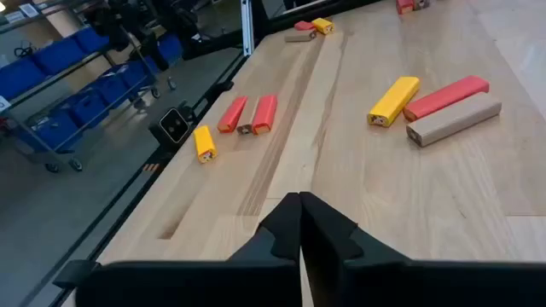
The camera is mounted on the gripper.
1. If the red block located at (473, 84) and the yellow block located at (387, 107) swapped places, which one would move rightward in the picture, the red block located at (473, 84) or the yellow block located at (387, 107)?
The yellow block
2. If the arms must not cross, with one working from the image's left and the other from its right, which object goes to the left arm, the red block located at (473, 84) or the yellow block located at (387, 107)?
The yellow block
